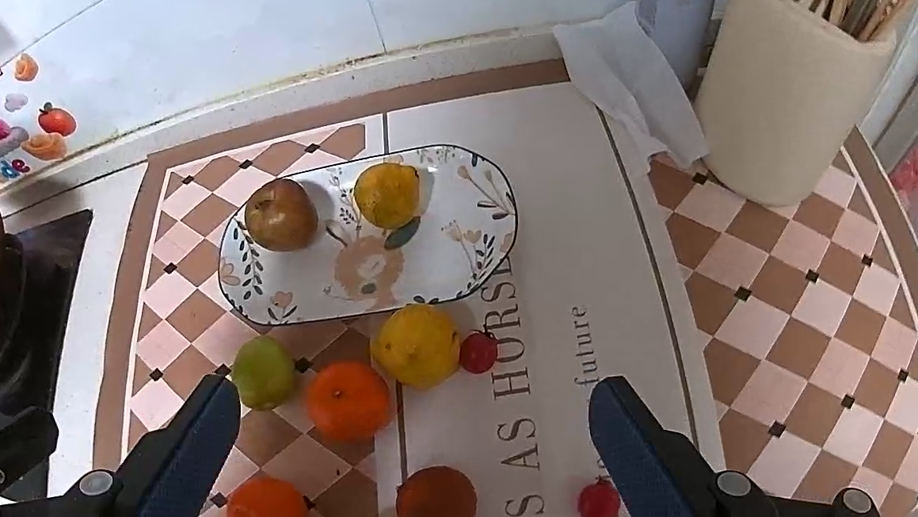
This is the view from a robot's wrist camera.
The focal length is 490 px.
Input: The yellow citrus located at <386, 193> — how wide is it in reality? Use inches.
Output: about 2.3in
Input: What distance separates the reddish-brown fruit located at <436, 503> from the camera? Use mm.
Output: about 290mm
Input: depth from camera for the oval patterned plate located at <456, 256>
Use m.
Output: about 0.417m
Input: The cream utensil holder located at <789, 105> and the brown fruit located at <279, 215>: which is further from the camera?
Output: the brown fruit
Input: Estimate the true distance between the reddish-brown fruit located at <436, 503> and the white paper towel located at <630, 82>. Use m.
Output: about 0.416m
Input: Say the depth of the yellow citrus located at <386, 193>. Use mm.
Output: about 405mm
